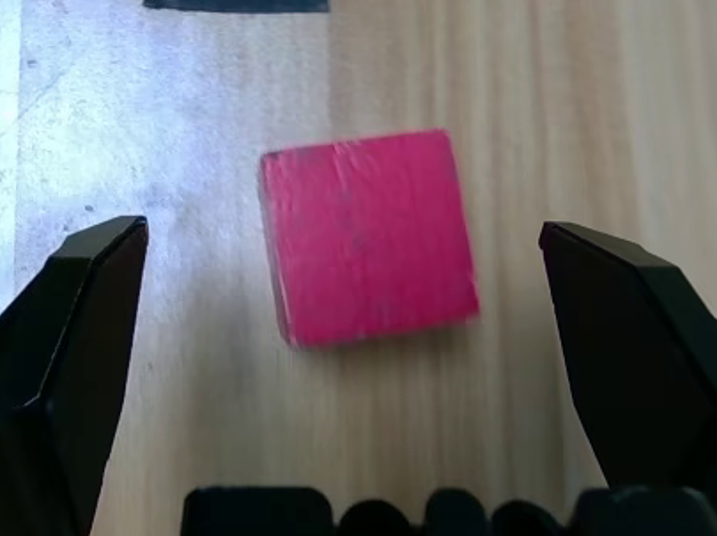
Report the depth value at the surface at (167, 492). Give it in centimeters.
approx. 16.3 cm

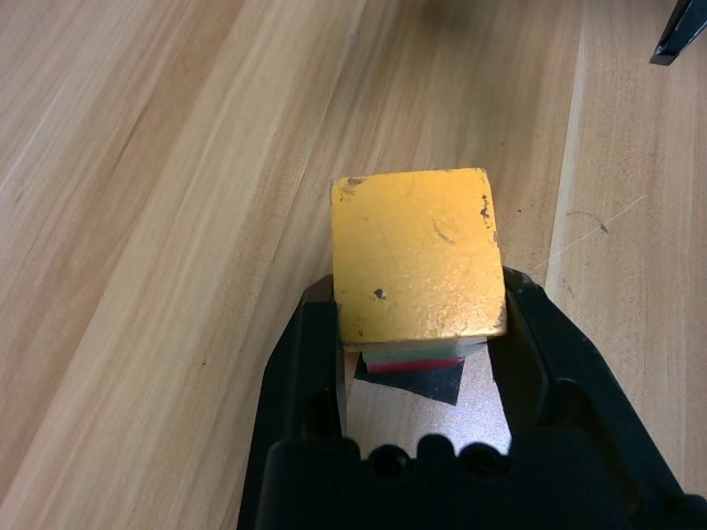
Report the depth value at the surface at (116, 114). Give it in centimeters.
approx. 26.0 cm

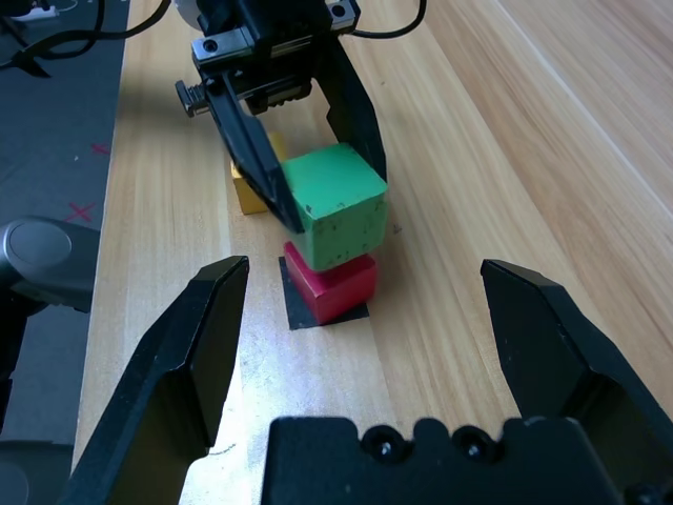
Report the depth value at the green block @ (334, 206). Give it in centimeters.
approx. 18.6 cm

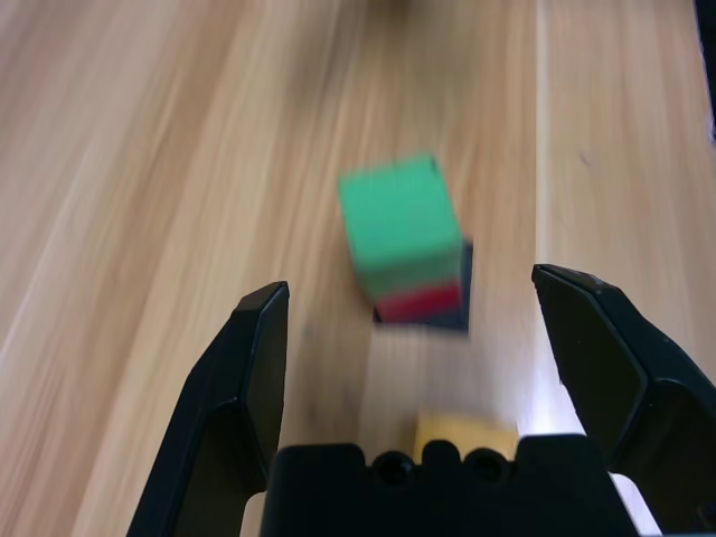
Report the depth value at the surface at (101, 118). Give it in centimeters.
approx. 32.0 cm

